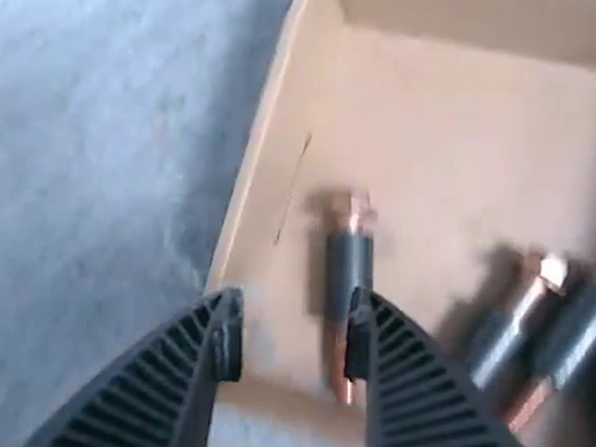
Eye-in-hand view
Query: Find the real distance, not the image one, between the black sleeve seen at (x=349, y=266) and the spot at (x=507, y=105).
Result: Just about 8.6 cm.
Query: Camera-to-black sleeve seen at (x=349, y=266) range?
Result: Roughly 20.9 cm.
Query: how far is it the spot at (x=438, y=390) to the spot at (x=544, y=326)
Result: Around 11.1 cm, point to point.
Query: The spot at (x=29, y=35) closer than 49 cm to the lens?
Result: yes
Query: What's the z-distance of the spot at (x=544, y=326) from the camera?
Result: I'd estimate 19.7 cm.
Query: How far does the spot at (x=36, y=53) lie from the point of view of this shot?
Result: It's 26.5 cm away.
